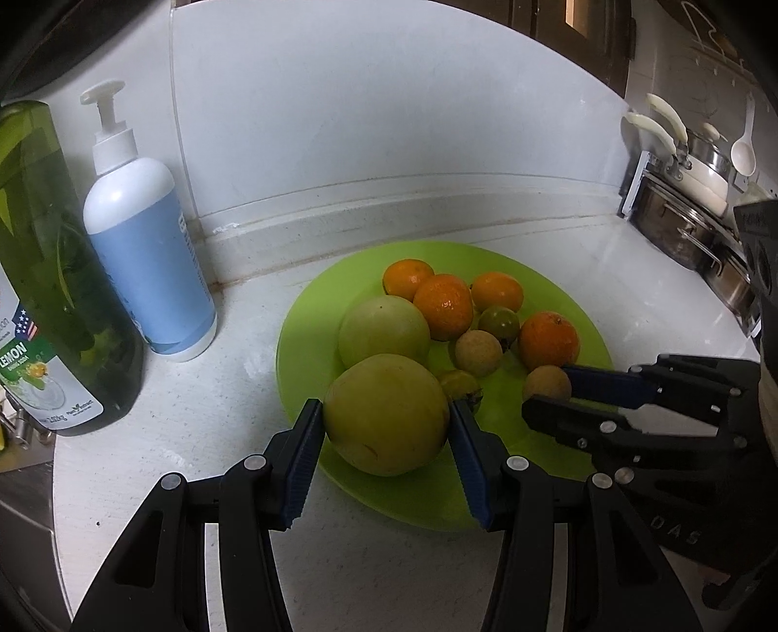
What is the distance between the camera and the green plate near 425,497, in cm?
~11 centimetres
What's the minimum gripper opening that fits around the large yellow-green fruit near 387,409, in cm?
~5 centimetres
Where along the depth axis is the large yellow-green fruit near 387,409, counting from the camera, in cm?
~10 centimetres
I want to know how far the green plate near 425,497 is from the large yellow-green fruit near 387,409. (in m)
~0.05 metres
